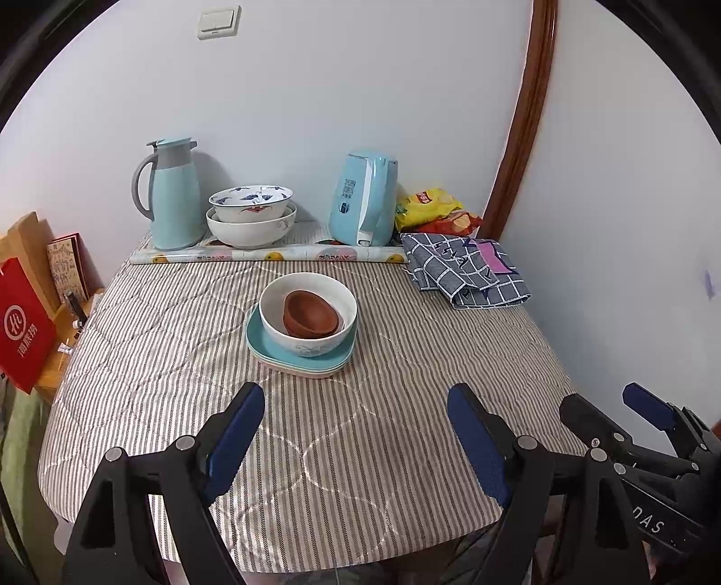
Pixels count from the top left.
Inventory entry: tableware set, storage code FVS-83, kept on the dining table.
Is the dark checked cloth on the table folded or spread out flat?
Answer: The checked cloth is folded.
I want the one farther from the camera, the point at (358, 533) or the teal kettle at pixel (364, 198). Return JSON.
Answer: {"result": "teal kettle at pixel (364, 198)"}
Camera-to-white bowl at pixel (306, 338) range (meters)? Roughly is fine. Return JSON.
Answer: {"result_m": 0.32}
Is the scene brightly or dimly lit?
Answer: Brightly lit
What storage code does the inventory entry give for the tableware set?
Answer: FVS-83
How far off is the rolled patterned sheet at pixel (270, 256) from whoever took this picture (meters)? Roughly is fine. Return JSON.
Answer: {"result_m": 0.51}
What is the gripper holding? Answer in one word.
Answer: Nothing
